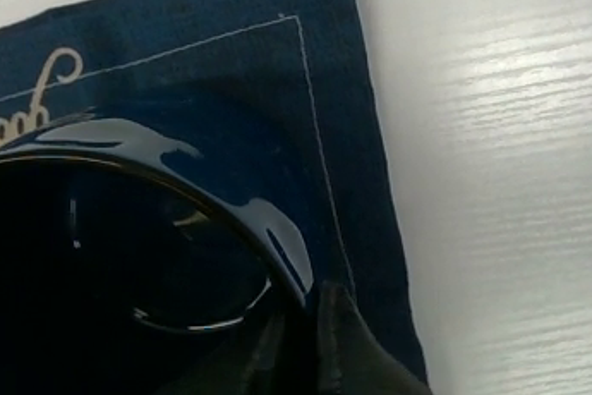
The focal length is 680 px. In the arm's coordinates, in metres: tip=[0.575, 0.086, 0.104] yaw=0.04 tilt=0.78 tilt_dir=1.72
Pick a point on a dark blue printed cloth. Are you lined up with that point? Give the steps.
Dark blue printed cloth: at (261, 30)
Going straight down, the gripper lands at: (337, 250)
Error right in the picture ≈ -0.021 m
Error up in the picture ≈ 0.067 m
Picture right, in the arm's axes = (cos(yaw), sin(yaw)) = (cos(0.04), sin(0.04)) = (0.999, 0.040)
Picture up, in the arm's axes = (-sin(yaw), cos(yaw)) = (-0.040, 0.999)
Move = error right × picture right + error up × picture up = -0.021 × (0.999, 0.040) + 0.067 × (-0.040, 0.999) = (-0.024, 0.066) m
Goal = tip + move = (0.575, 0.086) + (-0.024, 0.066) = (0.551, 0.152) m
Distance to move = √((-0.024)² + 0.066²) = 0.070 m
Lined up (within 0.02 m)? 0.070 ≥ 0.02, so no
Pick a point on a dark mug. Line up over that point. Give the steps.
Dark mug: at (66, 270)
Going straight down, the gripper lands at: (337, 250)
Error right in the picture ≈ -0.077 m
Error up in the picture ≈ -0.003 m
Picture right, in the arm's axes = (cos(yaw), sin(yaw)) = (cos(0.04), sin(0.04)) = (0.999, 0.040)
Picture up, in the arm's axes = (-sin(yaw), cos(yaw)) = (-0.040, 0.999)
Move = error right × picture right + error up × picture up = -0.077 × (0.999, 0.040) + (-0.003) × (-0.040, 0.999) = (-0.077, -0.006) m
Goal = tip + move = (0.575, 0.086) + (-0.077, -0.006) = (0.498, 0.080) m
Distance to move = √((-0.077)² + (-0.006)²) = 0.077 m
Already lined up (within 0.02 m)? 0.077 ≥ 0.02, so no
